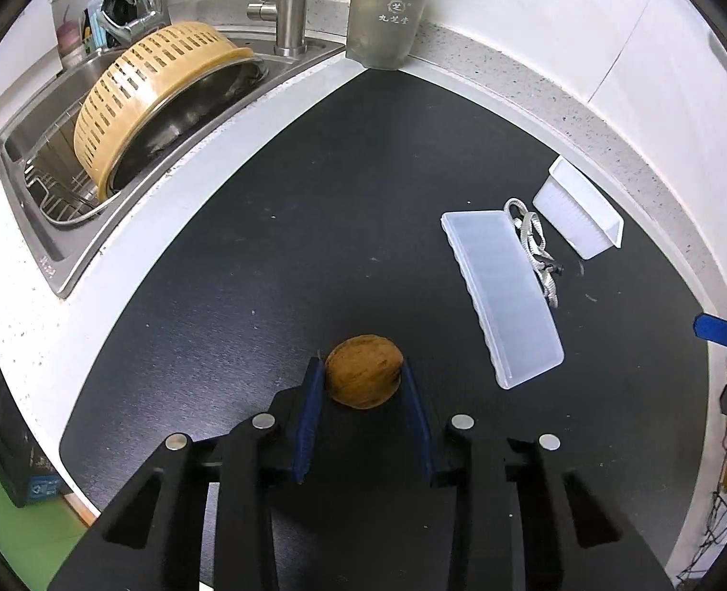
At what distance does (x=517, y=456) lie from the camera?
6.7cm

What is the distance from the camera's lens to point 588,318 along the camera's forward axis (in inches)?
6.66

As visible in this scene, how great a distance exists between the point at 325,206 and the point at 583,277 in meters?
0.200

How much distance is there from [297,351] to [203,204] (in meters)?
0.108

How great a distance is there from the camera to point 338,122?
0.201m

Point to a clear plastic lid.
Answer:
[501, 298]

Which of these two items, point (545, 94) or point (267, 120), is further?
point (545, 94)

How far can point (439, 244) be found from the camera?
168mm

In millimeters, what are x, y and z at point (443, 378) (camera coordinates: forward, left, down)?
(137, -39, 41)

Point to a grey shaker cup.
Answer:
(384,22)

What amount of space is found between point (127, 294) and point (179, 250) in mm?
41

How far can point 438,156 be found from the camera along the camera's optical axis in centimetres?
20.2

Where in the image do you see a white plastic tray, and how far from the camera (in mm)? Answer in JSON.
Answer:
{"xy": [577, 217], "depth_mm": 170}

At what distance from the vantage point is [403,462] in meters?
0.119

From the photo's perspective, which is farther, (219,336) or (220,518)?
(219,336)

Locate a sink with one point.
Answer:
(49,175)

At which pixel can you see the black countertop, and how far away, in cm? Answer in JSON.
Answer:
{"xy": [312, 199], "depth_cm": 16.6}

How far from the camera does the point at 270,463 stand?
0.065 m

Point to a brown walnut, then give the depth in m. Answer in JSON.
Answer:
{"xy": [362, 376], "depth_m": 0.117}

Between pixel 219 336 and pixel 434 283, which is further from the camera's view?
pixel 434 283

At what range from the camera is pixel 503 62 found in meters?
0.246

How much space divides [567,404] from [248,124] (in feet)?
0.983

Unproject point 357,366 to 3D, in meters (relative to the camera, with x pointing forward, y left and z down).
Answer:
(0.118, 0.002, 0.029)
